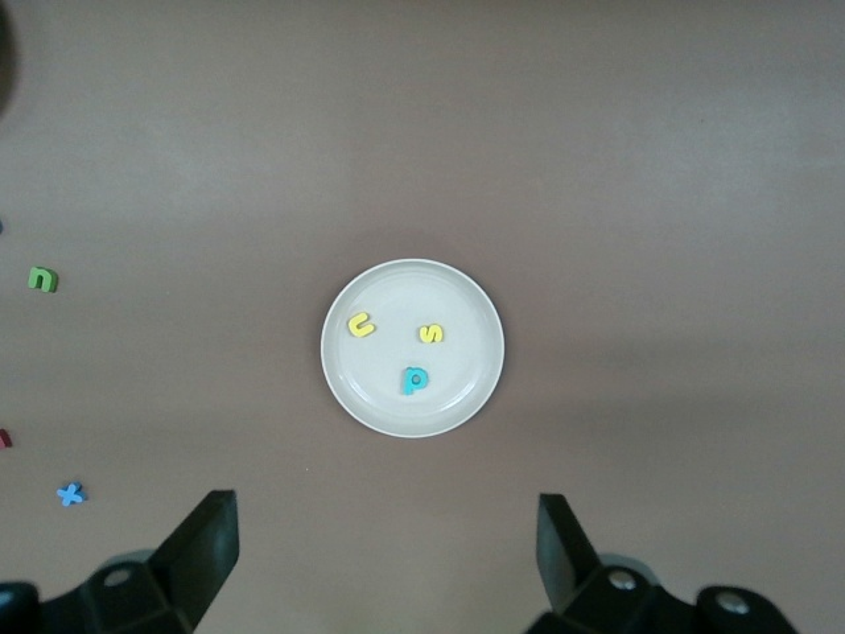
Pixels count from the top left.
Is the plate at pixel (x=412, y=344) inside 70 cm of the manipulator's finger tips? Answer yes or no. -> yes
